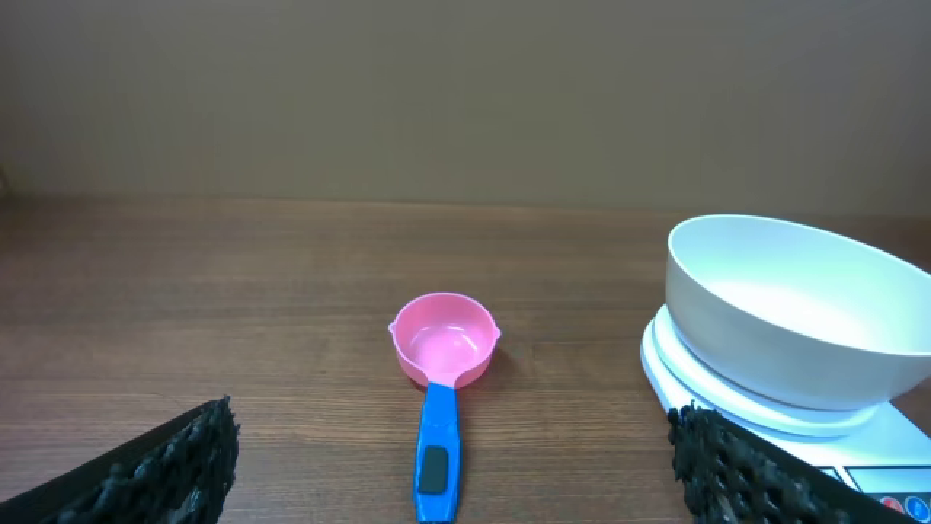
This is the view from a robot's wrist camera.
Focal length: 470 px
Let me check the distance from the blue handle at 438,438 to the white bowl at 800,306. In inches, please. Roughly 11.5 inches.
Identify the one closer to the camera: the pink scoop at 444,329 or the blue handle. It's the blue handle.
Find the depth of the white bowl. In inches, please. Roughly 14.0 inches.
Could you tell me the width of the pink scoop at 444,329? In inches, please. Somewhere near 3.0 inches.
